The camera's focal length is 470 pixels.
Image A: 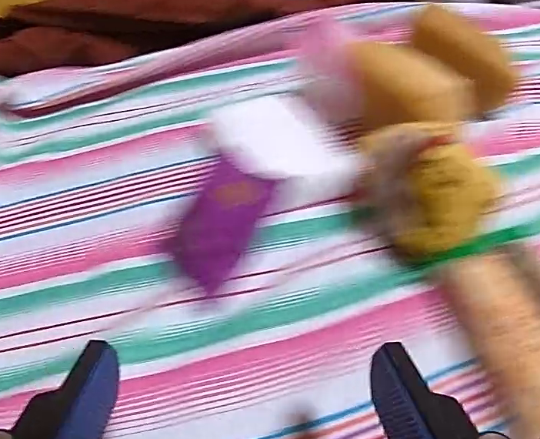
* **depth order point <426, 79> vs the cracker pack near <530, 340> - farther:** point <426, 79>
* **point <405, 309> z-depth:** 19.3 centimeters
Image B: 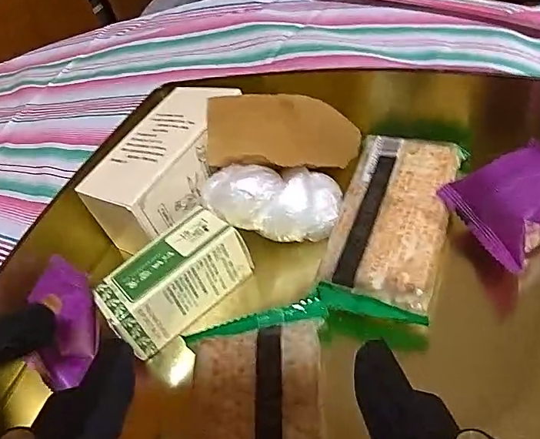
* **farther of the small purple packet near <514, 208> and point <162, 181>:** point <162, 181>
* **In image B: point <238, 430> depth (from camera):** 15.1 centimeters
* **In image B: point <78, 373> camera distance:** 19.9 centimeters
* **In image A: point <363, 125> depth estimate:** 29.4 centimeters
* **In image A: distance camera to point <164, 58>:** 35.1 centimeters
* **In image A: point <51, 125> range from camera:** 32.2 centimeters
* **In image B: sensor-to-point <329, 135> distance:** 23.0 centimeters
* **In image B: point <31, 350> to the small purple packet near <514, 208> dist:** 19.9 centimeters
